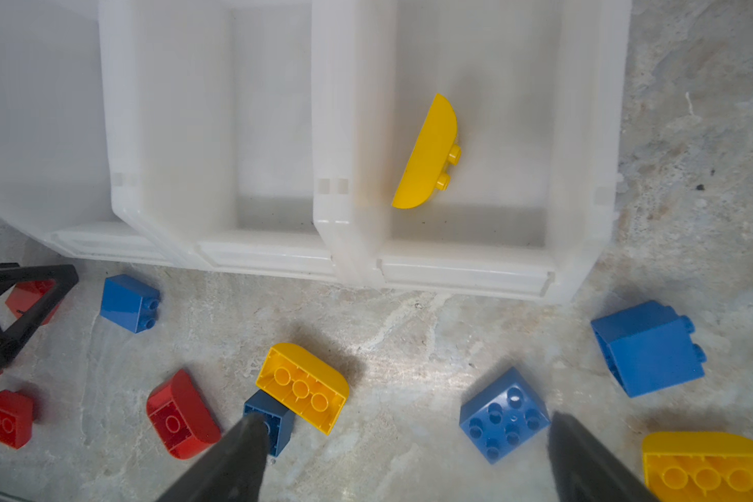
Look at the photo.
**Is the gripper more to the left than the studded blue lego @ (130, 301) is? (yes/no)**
No

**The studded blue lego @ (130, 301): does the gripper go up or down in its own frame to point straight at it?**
Down

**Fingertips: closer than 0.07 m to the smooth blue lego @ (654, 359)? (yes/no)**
No

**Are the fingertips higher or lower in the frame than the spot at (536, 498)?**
Higher

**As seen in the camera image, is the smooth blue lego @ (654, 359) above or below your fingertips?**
Above

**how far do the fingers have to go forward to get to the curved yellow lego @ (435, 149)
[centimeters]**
Roughly 13.0 cm

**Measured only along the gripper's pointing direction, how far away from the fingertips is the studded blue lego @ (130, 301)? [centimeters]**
Roughly 16.0 cm

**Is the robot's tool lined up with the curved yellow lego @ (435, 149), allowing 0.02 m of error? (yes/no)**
No

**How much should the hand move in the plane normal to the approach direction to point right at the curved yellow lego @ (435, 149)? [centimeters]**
Right 0.9 cm, up 4.2 cm

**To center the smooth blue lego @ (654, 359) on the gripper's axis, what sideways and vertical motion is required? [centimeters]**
Right 12.8 cm, down 5.0 cm

